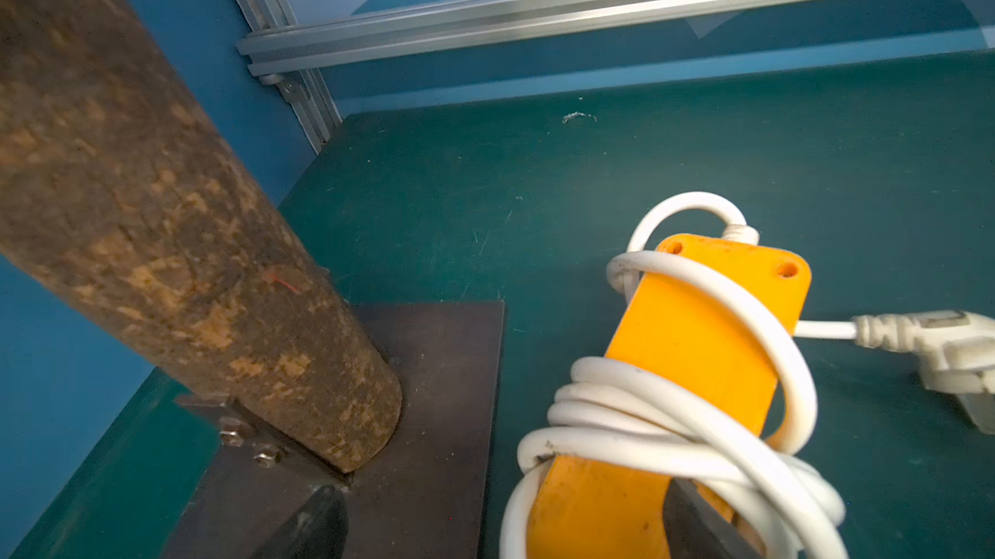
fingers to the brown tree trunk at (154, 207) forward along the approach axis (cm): 2
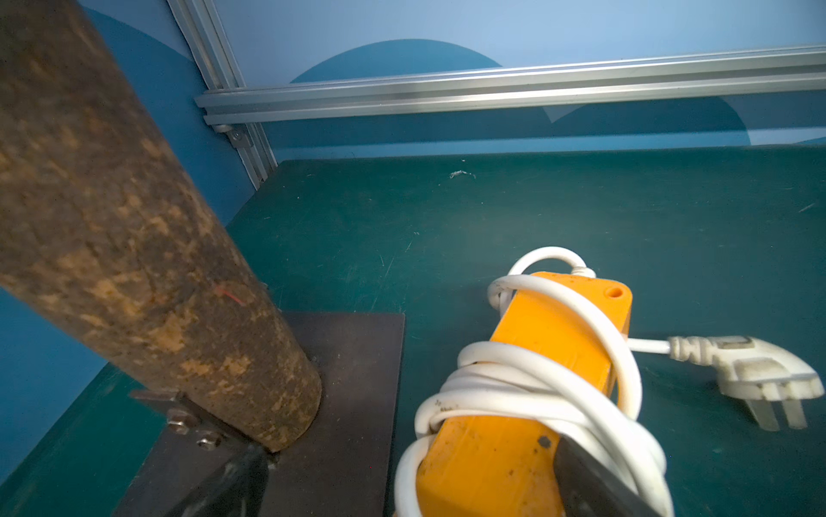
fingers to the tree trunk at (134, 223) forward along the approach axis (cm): 1
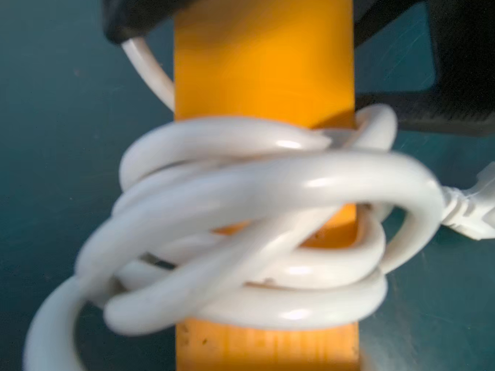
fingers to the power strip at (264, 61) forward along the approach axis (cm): 1
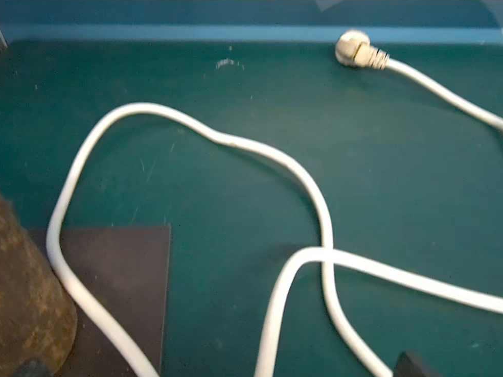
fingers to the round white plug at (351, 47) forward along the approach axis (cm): 28
